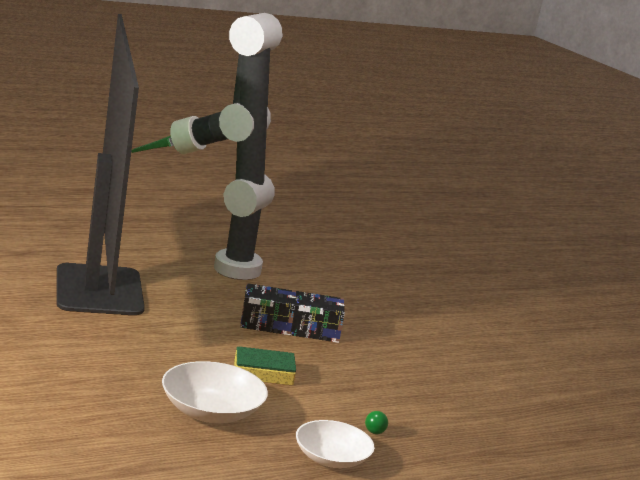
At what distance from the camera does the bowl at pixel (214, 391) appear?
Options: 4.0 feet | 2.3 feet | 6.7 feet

6.7 feet

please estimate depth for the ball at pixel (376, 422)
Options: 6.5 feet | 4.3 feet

6.5 feet

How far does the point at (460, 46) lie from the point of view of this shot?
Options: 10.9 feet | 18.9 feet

18.9 feet

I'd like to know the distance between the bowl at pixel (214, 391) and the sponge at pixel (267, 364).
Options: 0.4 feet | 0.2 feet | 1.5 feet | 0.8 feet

0.4 feet

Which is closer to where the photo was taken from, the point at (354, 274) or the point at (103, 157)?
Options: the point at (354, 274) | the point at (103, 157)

the point at (103, 157)

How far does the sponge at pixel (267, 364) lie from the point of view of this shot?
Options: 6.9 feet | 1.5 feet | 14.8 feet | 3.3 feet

6.9 feet

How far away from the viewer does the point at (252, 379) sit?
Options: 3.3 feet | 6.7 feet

6.7 feet

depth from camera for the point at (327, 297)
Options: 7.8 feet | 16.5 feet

7.8 feet

